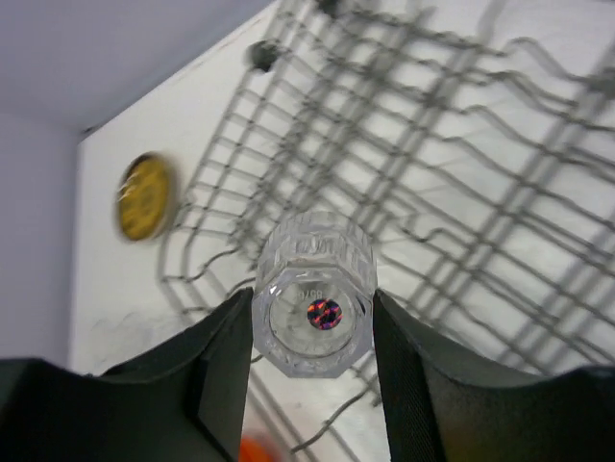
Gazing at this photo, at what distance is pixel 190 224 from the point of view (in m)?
0.568

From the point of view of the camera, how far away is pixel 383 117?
0.389 metres

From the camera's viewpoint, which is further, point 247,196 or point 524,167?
point 247,196

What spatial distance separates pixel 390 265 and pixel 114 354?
54.3cm

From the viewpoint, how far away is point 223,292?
1.667ft

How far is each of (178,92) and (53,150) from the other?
16.59 inches

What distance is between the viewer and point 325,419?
0.394 meters

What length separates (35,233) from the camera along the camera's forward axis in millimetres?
784

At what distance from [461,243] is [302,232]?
0.720 ft

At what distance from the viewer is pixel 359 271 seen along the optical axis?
140 mm

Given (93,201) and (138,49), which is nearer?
(138,49)

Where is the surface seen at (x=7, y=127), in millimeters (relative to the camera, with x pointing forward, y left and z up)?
(780, 644, 229)

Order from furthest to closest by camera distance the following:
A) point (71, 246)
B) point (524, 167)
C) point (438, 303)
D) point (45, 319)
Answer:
point (71, 246)
point (45, 319)
point (438, 303)
point (524, 167)

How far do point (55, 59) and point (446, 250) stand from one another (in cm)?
73.8

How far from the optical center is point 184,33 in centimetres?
62.1

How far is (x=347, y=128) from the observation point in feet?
1.357

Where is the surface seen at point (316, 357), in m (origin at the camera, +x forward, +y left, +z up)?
(0.140, -0.001, -0.044)

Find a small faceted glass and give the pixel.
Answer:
(312, 279)
